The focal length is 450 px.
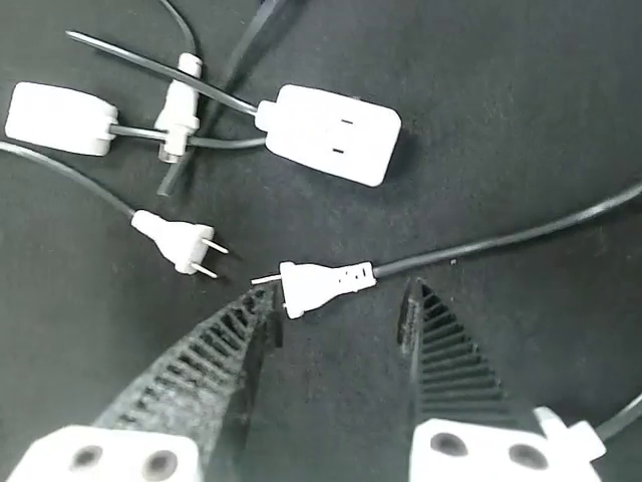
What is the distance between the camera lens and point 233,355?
99mm

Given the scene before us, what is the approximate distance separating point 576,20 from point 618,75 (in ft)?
0.09

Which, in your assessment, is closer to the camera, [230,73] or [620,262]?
[620,262]

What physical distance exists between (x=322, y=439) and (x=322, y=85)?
15.7 cm

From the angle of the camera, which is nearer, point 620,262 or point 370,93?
point 620,262

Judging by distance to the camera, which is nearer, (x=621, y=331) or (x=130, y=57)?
(x=621, y=331)

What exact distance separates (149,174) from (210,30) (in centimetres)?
7.8

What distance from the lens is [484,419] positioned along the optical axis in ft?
0.27

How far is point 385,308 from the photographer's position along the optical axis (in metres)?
0.19

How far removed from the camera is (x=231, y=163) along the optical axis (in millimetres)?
220

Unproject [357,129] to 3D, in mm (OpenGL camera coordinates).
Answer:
(17, 41, -178)

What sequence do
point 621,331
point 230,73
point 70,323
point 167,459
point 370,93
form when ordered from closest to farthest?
1. point 167,459
2. point 621,331
3. point 370,93
4. point 230,73
5. point 70,323

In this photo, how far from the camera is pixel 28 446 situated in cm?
25.4

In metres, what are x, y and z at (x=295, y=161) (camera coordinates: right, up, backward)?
(-0.008, 0.031, -0.191)

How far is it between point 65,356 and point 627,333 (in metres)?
0.26

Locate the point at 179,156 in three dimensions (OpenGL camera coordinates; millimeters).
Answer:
(-66, 38, -221)

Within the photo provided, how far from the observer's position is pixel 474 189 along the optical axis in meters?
0.18

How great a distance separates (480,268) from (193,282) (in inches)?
5.24

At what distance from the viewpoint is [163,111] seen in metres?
0.22

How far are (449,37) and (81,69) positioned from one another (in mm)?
195

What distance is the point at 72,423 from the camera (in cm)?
24.4

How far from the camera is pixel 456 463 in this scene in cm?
7.2

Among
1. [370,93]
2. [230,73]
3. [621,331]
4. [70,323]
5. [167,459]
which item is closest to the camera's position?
[167,459]
